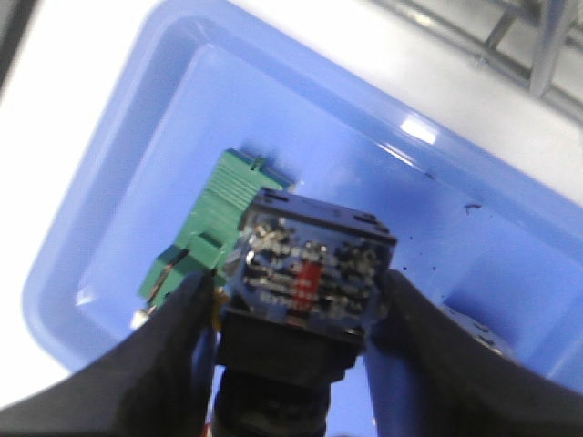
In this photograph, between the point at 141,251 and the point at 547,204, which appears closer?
the point at 547,204

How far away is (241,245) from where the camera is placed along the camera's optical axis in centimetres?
10.7

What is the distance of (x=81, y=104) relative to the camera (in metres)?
0.317

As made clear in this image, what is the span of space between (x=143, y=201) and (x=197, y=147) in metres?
0.055

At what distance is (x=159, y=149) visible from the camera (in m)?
0.302

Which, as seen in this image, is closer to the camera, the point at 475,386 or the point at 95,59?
the point at 475,386

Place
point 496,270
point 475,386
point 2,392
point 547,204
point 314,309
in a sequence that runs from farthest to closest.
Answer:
point 2,392 > point 496,270 > point 547,204 > point 314,309 > point 475,386

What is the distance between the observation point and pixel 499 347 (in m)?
0.238

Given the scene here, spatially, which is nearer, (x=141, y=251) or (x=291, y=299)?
(x=291, y=299)

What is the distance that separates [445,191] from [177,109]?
179mm

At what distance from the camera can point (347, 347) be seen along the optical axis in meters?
0.104

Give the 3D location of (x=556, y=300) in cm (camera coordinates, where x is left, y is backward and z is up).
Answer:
(-14.8, -25.3, -5.8)

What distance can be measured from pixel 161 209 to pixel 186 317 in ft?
0.724

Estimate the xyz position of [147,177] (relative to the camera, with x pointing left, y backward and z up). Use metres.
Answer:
(0.099, -0.306, 0.014)

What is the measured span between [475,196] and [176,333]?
0.685 ft

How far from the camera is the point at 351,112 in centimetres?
25.6

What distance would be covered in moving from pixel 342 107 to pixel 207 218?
0.336 ft

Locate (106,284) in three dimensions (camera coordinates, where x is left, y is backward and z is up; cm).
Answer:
(13.3, -32.2, -6.2)

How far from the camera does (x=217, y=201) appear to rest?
0.265 m

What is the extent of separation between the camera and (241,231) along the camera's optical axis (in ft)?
0.360

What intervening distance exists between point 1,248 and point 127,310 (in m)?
0.116

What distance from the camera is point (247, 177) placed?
26.1 cm

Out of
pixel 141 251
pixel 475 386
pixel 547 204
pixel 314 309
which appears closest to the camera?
pixel 475 386
